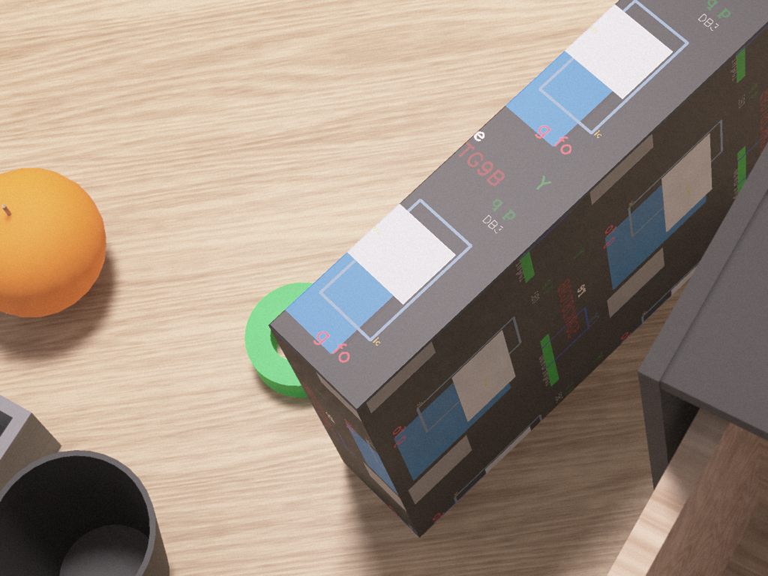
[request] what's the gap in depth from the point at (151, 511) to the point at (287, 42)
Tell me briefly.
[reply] 188mm behind.
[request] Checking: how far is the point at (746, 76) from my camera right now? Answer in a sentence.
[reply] I'd estimate 1035mm.
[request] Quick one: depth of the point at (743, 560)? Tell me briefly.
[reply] Depth: 636mm.
